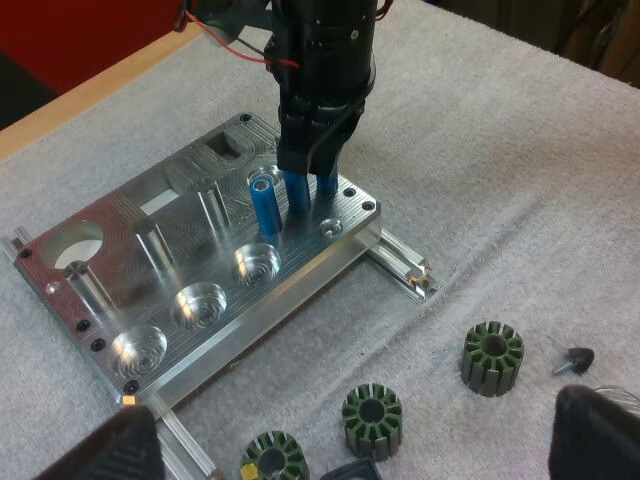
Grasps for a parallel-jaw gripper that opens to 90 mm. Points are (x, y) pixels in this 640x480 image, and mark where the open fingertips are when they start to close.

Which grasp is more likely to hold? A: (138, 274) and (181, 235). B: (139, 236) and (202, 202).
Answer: A

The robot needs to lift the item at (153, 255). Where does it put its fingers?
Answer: [[132, 263], [181, 241]]

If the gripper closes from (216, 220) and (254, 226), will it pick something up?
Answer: No

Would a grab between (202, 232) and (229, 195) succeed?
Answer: Yes

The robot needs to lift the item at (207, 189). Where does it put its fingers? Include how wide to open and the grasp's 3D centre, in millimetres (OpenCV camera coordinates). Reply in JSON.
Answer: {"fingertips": [[191, 220], [239, 205]], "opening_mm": 38, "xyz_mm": [-91, -30, 475]}

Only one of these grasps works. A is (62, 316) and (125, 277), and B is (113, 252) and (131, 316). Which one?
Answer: A

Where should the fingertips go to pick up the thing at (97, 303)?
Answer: [[67, 310], [117, 279]]

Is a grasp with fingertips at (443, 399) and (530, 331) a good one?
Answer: Yes

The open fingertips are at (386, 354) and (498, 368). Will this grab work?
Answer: No

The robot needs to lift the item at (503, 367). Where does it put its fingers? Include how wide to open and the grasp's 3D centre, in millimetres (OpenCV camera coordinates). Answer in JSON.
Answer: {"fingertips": [[447, 354], [533, 379]], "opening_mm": 61, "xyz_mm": [113, 83, 439]}

